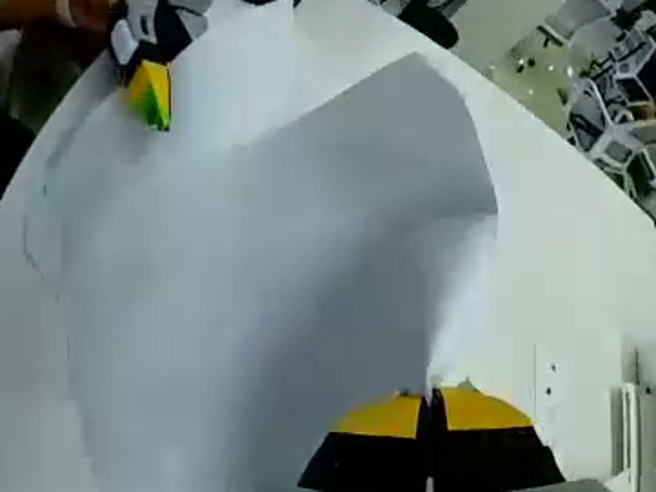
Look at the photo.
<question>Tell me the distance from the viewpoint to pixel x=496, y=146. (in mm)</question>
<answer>approx. 524 millimetres</answer>
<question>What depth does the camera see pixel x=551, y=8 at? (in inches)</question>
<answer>approx. 55.2 inches</answer>
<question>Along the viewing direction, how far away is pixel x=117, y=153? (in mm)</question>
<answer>approx. 288 millimetres</answer>
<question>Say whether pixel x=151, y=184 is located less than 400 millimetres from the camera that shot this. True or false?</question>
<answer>true</answer>
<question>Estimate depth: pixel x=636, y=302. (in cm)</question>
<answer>approx. 57.3 centimetres</answer>
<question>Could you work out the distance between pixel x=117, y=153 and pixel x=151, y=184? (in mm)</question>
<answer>approx. 45 millimetres</answer>
